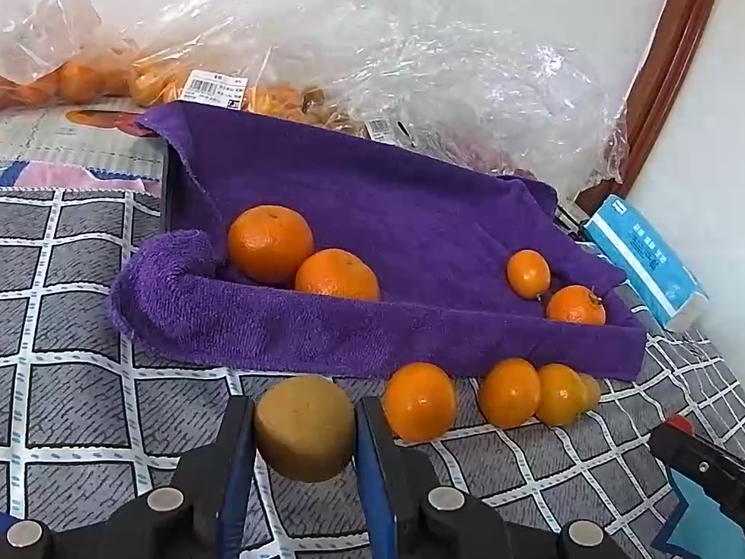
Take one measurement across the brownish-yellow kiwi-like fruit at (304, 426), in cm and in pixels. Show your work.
True size ~ 2.6 cm
Edge pixels: (304, 375), (304, 482)
Size in the image = 482 - 375 = 107 px
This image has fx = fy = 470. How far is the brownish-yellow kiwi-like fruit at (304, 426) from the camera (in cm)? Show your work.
Distance = focal length * true size / size in the image = 470 * 2.6 / 107 = 11.4 cm
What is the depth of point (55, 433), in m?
0.134
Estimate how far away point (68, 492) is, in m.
0.122
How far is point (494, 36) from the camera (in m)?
0.349
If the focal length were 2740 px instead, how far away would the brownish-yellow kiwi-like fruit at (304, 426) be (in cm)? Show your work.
Distance = focal length * true size / size in the image = 2740 * 2.6 / 107 = 66.6 cm
